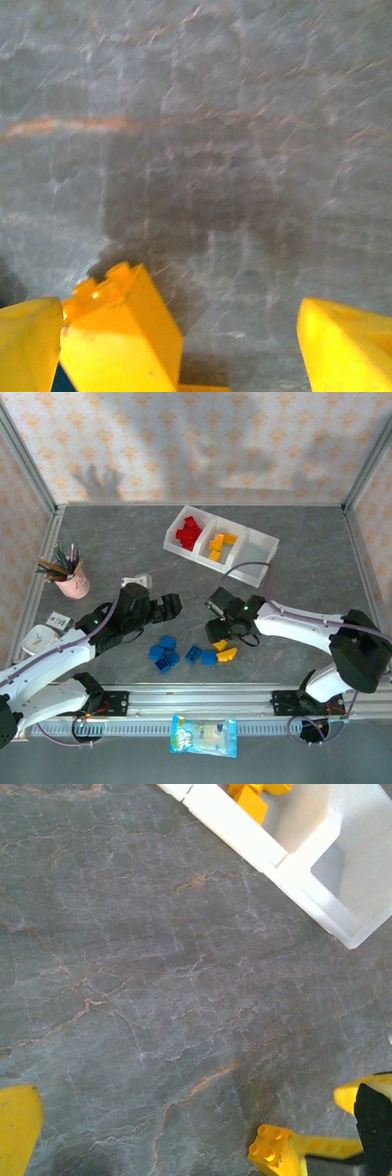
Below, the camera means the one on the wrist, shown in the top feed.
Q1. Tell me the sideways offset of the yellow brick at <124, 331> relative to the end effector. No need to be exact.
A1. 2 cm to the left

